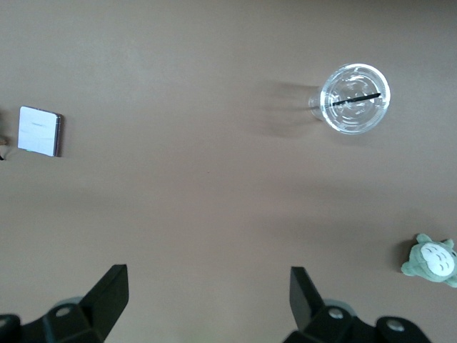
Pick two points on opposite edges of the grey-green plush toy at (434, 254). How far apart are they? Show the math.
Physical size: about 7.8 cm
Endpoints: (428, 280), (438, 241)
Size in pixels = sqrt((438 - 428)^2 + (280 - 241)^2) = 40 px
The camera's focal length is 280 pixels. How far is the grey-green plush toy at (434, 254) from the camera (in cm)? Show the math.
Distance from the camera = focal length * physical size / size in pixels = 280 * 7.8 / 40 = 54.6 cm
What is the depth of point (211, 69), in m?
0.524
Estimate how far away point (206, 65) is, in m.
0.523
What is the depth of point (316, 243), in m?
0.591
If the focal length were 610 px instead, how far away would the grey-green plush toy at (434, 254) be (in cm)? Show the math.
Distance from the camera = focal length * physical size / size in pixels = 610 * 7.8 / 40 = 119.0 cm
